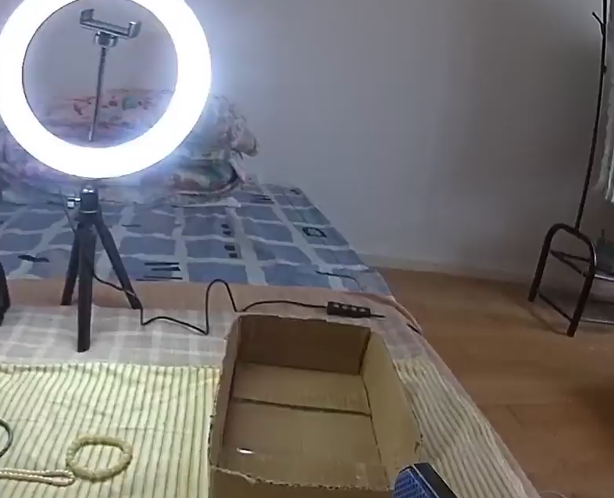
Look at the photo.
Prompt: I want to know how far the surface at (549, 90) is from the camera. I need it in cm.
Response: Looks like 195.5 cm.

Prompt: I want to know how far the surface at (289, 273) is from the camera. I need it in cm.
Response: Looks like 93.1 cm.

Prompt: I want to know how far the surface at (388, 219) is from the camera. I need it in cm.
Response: Looks like 201.7 cm.

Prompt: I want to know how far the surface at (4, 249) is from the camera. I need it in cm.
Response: Looks like 84.8 cm.

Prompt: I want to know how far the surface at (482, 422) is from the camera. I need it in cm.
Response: Looks like 51.4 cm.

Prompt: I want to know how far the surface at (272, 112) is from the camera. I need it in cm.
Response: Looks like 177.6 cm.

